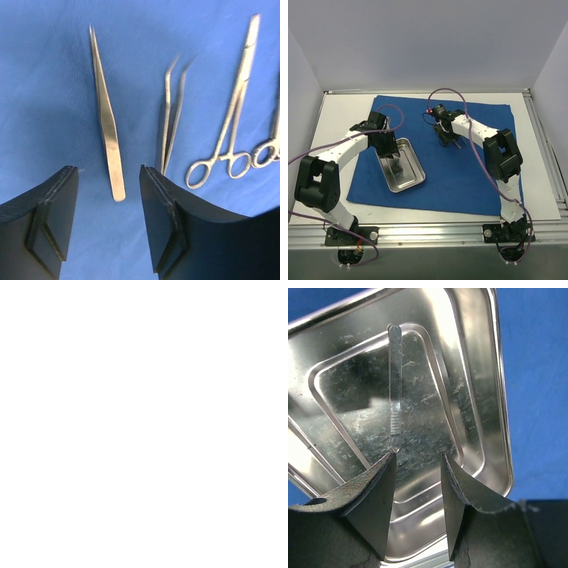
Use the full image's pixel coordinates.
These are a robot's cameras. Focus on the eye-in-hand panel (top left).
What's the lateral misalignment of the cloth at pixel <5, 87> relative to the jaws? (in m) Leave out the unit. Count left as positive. 0.054
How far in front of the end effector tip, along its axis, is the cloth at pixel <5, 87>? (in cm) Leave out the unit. 2.0
